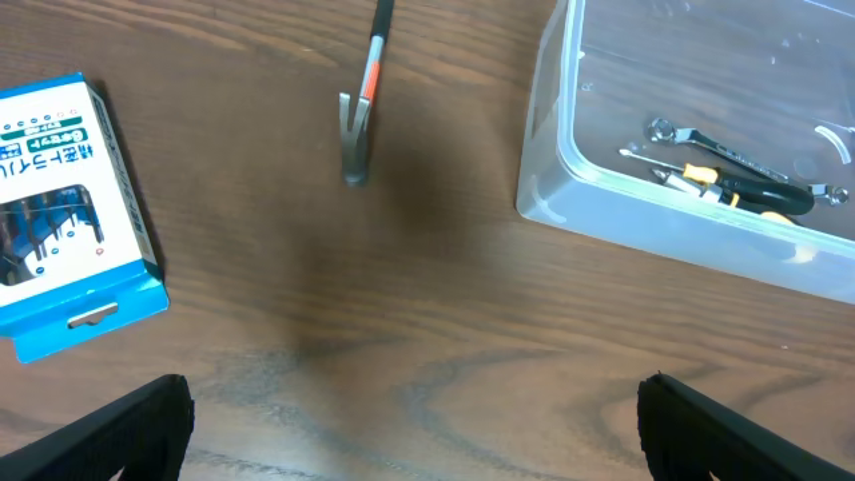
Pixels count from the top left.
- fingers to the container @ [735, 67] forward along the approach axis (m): 0.325
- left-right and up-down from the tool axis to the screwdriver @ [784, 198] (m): 0.262 right / 0.039 down
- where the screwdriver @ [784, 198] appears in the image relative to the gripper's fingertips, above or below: above
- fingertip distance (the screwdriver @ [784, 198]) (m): 0.350
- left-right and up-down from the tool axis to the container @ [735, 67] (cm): 26.1 right / 4.4 up
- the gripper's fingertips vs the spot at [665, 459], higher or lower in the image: higher
